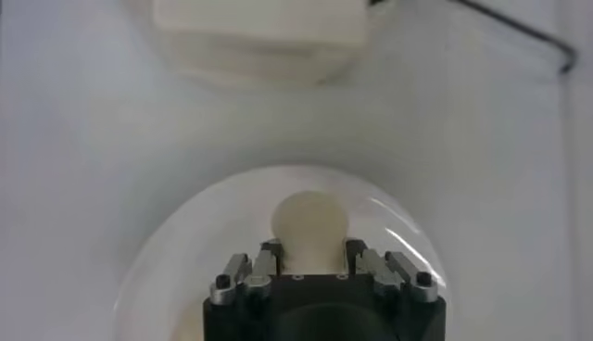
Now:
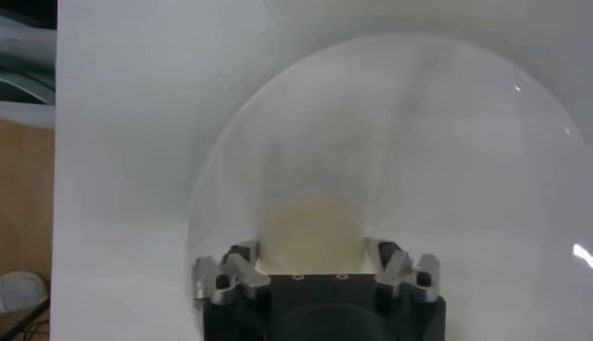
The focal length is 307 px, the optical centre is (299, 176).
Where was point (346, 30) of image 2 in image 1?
[236, 159]
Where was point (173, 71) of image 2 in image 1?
[94, 206]
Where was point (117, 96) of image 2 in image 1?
[44, 232]
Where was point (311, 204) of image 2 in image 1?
hidden
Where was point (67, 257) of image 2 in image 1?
out of view
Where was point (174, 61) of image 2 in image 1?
[95, 198]
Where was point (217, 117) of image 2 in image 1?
[134, 240]
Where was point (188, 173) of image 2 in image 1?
[111, 290]
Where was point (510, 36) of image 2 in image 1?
[367, 151]
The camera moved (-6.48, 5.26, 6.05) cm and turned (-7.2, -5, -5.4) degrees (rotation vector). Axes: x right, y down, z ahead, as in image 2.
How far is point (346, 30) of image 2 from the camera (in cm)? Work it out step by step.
In image 1: (236, 159)
Lens distortion: small
Without the rotation = (236, 159) rotated by (7.2, 5, 5.4) degrees = (266, 116)
Parallax in y = 116 - 30 = 86 px
Pixels from centre = 116 - 176 = -60 px
Depth = (focal length × move down - pixels from centre × move ahead) / parallax = (307 × 5.26 - (-60) × 6.05) / 86 = (1614.82 - (-363)) / 86 = 1977.82 / 86 = 23.0 cm
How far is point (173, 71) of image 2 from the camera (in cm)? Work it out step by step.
In image 1: (94, 206)
Lens distortion: small
Without the rotation = (94, 206) rotated by (7.2, 5, 5.4) degrees = (131, 150)
Parallax in y = 150 - 71 = 79 px
Pixels from centre = 150 - 176 = -26 px
Depth = (focal length × move down - pixels from centre × move ahead) / parallax = (307 × 5.26 - (-26) × 6.05) / 79 = (1614.82 - (-157.3)) / 79 = 1772.12 / 79 = 22.4 cm
